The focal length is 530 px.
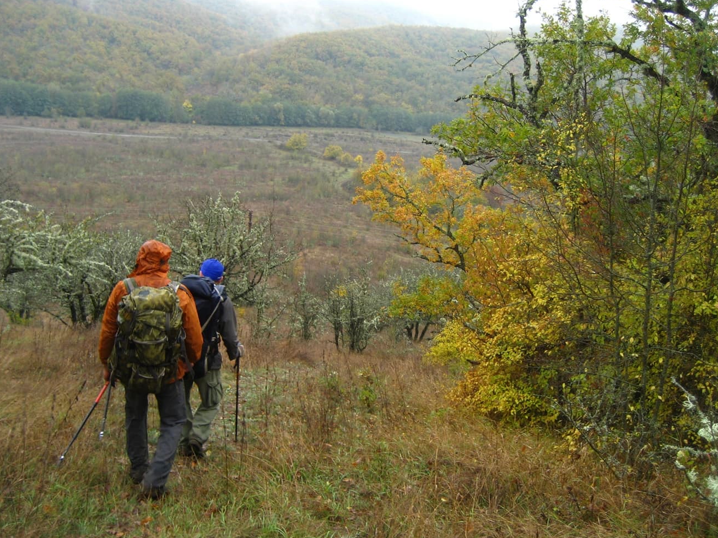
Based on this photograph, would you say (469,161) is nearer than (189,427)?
No

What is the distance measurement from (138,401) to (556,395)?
411cm

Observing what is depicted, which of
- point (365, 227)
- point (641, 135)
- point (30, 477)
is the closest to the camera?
point (30, 477)

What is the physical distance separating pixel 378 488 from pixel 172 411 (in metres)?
1.55

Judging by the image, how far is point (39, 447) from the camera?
3.93m

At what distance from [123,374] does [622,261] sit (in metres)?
4.16

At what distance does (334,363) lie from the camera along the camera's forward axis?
9.79 m

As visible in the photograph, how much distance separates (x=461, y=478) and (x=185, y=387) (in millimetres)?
2402

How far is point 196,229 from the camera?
35.1 ft

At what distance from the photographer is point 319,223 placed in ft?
169

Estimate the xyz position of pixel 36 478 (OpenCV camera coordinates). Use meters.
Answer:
(-2.11, 1.37, 3.53)

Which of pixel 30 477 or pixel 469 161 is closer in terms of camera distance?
pixel 30 477

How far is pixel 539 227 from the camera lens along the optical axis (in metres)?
5.78

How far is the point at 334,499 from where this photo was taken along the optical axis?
3.56 meters

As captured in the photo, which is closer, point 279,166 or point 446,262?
point 446,262

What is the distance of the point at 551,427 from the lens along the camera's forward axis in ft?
18.9

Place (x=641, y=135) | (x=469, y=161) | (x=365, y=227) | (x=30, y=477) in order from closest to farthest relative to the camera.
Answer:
(x=30, y=477) < (x=641, y=135) < (x=469, y=161) < (x=365, y=227)

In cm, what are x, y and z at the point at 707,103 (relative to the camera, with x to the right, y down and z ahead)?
(379, -180, 567)

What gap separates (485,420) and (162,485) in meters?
3.56

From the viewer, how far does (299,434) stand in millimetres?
4521

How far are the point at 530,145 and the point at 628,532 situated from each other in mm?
5105

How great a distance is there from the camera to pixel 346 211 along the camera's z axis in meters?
57.0

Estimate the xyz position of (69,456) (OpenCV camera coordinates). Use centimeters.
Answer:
(-209, 135, 388)
